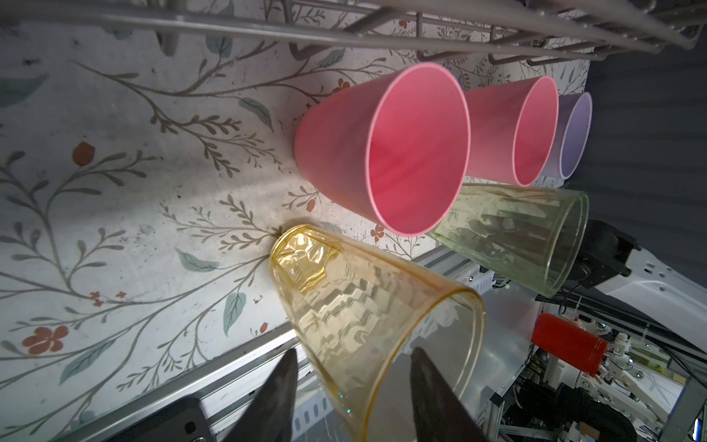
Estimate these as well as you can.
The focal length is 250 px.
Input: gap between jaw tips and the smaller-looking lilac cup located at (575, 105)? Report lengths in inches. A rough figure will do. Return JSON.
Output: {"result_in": 11}
